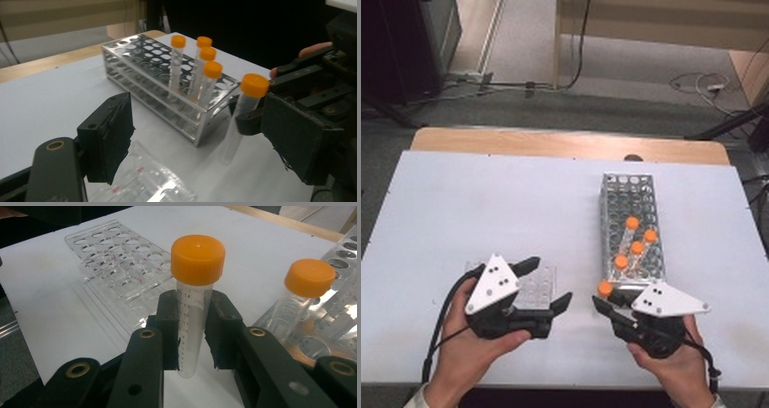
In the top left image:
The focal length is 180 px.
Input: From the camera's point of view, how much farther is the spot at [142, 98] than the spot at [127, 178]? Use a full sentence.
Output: The camera's distance to the spot at [142, 98] is greater than its distance to the spot at [127, 178] by 0.168 m.
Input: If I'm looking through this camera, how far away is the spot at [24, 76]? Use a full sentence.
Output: The picture puts the spot at [24, 76] at a depth of 0.359 m.
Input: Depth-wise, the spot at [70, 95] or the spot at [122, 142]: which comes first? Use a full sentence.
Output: Of the spot at [122, 142] and the spot at [70, 95], the one nearer the lens is the spot at [122, 142].
